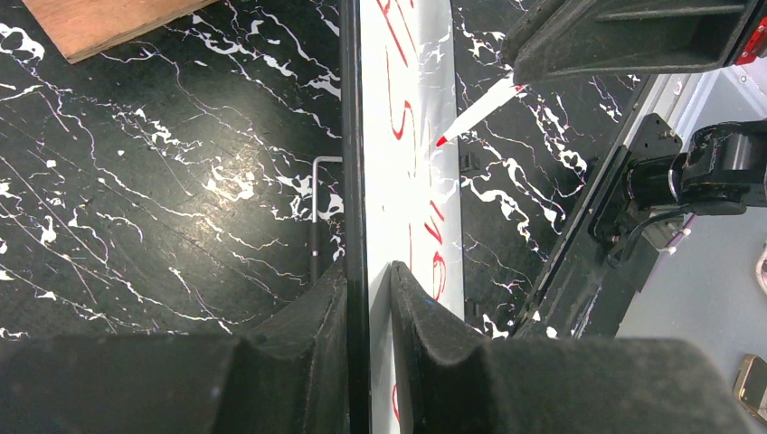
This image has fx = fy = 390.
Input: Suppose the picture is rotated 270 degrees clockwise. Is the board at (86, 24) then in the top or bottom half?
Output: Bottom
Input: If this photo were flipped vertically, which side would the marker at (504, 89) be on, right or left?
Output: Right
